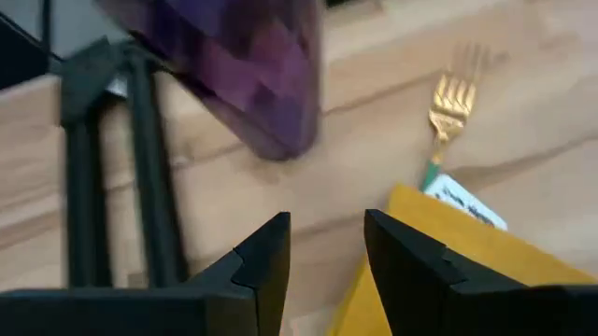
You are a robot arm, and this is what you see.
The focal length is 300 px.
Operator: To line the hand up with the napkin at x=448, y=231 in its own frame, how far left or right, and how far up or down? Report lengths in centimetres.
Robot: It's 7.9 centimetres right and 4.1 centimetres down in the gripper's frame.
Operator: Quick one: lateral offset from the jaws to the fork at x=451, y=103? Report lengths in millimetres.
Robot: It's 99 millimetres right.
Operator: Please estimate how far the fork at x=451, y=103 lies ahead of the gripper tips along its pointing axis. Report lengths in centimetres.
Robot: Roughly 12.8 centimetres ahead of the tips.
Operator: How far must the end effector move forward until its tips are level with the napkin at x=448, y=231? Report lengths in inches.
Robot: About 2.4 inches, forward only.
